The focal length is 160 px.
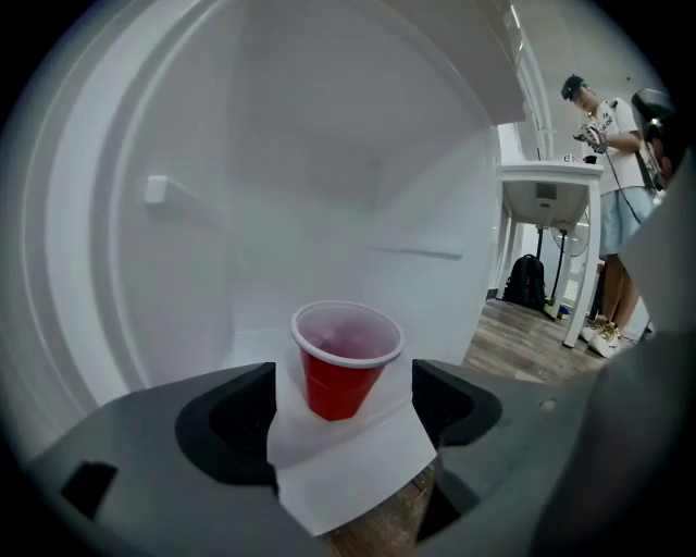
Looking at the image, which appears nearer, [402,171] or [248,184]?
[248,184]

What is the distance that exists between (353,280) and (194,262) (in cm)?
20.6

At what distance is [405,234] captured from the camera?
19.6cm

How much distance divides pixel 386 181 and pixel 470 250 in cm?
14.5

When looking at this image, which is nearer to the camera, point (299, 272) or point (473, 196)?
point (473, 196)

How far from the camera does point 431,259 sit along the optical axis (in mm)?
172

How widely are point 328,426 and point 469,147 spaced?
0.295 m

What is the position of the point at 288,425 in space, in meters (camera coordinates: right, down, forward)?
(-0.045, 0.114, 0.098)

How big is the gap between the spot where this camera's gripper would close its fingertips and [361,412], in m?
0.067

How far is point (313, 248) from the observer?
0.205 metres

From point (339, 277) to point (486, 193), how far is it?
0.667 feet

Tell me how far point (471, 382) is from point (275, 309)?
0.679 feet

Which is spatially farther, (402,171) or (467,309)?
(402,171)

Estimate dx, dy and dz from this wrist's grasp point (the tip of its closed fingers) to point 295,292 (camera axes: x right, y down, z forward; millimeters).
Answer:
(-76, -36, 98)

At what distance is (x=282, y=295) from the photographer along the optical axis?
0.200 metres

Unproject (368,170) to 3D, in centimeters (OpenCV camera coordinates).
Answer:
(3.0, -15.4, 20.7)

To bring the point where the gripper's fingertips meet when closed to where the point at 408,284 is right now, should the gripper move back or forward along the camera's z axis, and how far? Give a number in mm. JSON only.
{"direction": "forward", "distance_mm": 87}

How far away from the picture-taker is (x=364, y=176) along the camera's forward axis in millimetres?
208

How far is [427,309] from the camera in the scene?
0.179 meters

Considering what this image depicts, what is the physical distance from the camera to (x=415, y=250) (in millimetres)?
186

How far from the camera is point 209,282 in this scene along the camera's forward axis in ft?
0.497

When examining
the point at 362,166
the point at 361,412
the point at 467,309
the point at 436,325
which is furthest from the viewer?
the point at 362,166

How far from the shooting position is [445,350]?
16.6cm

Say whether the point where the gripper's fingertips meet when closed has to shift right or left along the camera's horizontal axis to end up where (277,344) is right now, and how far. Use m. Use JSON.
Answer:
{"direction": "left", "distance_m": 0.098}

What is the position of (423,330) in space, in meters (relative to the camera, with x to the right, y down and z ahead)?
(0.093, 0.063, 0.185)

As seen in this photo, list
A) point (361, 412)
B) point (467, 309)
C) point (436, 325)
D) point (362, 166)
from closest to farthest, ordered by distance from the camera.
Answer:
point (361, 412) < point (467, 309) < point (436, 325) < point (362, 166)

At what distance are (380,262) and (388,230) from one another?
47 millimetres
